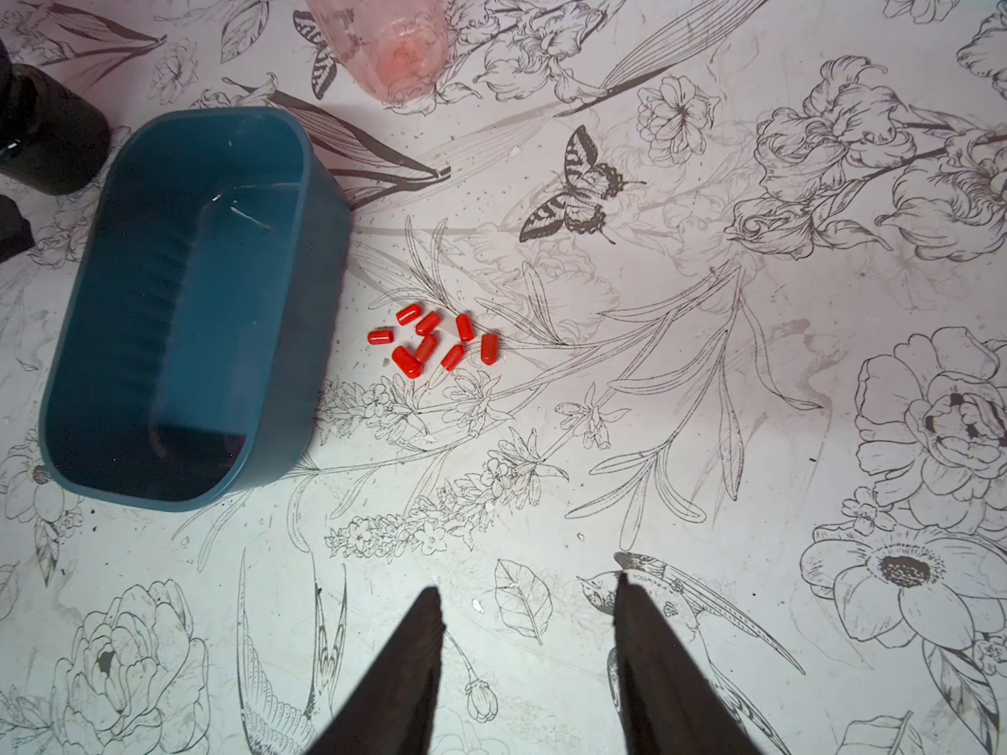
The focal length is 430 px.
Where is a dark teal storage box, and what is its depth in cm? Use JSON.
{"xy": [195, 341], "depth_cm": 34.1}
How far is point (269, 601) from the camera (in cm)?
29.2
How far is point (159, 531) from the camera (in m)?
0.318
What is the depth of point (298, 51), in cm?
37.7
